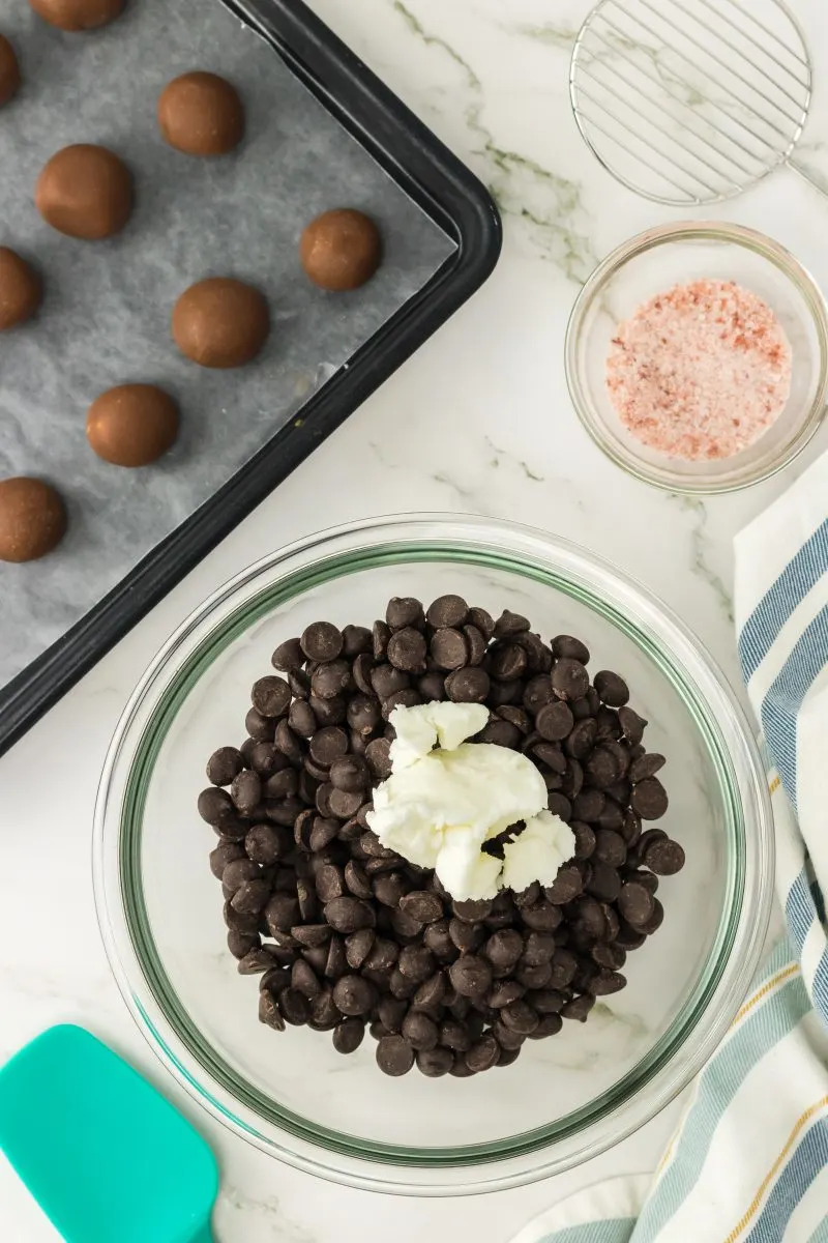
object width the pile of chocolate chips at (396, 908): 0.128 m
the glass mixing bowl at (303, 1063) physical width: 0.194 m
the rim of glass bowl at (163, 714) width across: 0.191 m
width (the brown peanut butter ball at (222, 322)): 0.029 m
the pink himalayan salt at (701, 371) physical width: 0.053 m
